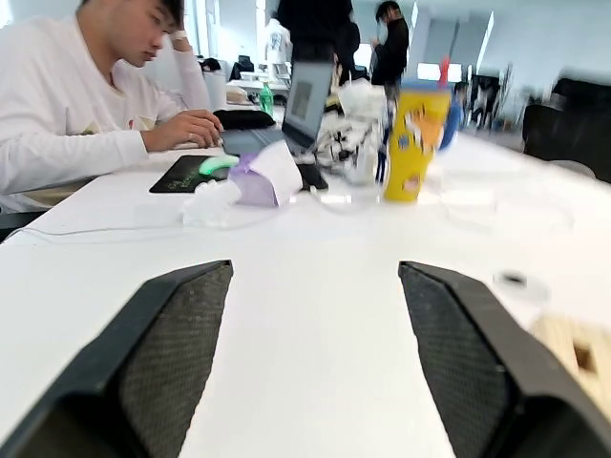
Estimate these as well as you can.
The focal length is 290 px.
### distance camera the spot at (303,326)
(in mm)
278

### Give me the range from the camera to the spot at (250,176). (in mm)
493

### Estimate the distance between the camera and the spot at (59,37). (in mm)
587

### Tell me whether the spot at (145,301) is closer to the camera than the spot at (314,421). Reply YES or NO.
YES

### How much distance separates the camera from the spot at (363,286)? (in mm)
334

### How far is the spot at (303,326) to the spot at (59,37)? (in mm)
791

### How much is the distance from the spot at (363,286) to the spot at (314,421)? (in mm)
162

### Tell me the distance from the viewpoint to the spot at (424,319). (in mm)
82

